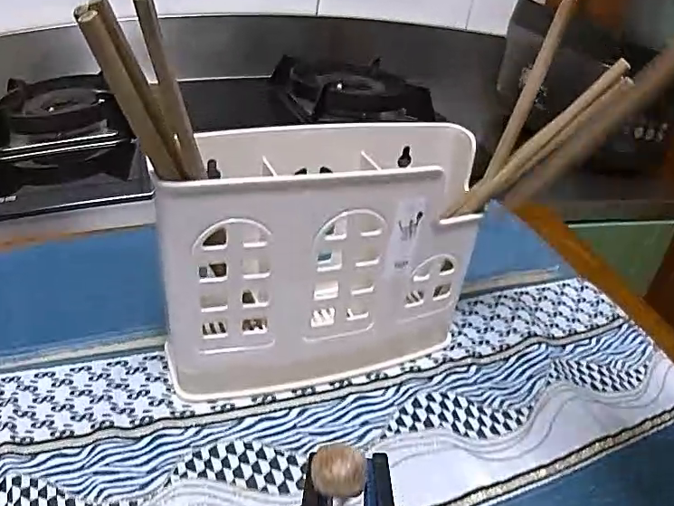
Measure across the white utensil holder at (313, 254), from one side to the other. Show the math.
Real size ≈ 15.4 cm
Edges: (310, 124), (331, 378)
Apparent size = sqrt((331 - 310)^2 + (378 - 124)^2) = 255 px
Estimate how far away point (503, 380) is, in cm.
37.2
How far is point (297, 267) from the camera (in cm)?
28.6
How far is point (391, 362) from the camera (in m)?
0.37
